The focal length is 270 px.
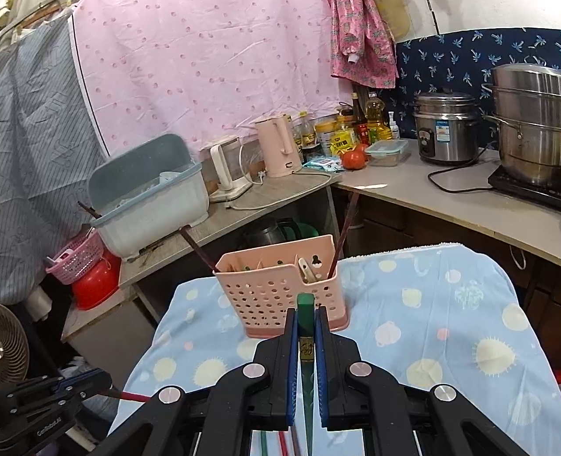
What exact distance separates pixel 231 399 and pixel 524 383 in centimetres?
38.1

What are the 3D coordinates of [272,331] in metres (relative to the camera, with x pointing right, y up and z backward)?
(-0.015, -0.176, -0.445)

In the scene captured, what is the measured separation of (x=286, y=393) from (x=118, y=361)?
3.362 ft

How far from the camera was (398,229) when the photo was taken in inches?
36.65

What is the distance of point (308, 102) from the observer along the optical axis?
4.078ft

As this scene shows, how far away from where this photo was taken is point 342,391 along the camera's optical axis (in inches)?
2.56

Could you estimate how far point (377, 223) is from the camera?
102.8 centimetres

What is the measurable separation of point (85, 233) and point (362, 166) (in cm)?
113.8

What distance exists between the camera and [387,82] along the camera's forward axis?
112.2 cm

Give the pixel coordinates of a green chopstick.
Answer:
[307, 395]

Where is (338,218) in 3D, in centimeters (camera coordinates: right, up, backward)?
(24.6, 4.0, -115.2)

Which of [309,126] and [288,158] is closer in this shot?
[288,158]

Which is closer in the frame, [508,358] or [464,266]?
[508,358]

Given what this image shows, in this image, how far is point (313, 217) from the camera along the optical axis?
112.8 cm

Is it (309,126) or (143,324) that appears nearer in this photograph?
(143,324)

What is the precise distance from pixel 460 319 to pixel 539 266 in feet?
1.314

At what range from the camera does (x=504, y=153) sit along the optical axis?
55.2cm

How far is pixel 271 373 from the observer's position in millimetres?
75
